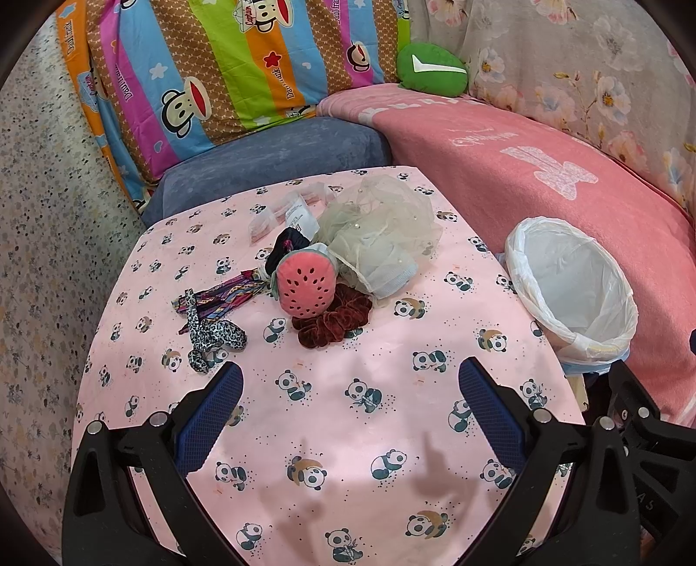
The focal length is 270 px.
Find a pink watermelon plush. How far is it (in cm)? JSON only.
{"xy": [305, 276], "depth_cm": 24.0}
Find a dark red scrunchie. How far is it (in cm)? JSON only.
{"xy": [349, 309], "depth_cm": 27.5}
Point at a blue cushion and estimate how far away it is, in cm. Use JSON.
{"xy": [310, 146], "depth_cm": 73.2}
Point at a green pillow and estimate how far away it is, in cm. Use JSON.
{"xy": [426, 67], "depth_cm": 92.0}
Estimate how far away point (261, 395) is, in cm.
24.4
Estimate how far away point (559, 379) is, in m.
0.212
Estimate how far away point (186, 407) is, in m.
0.073
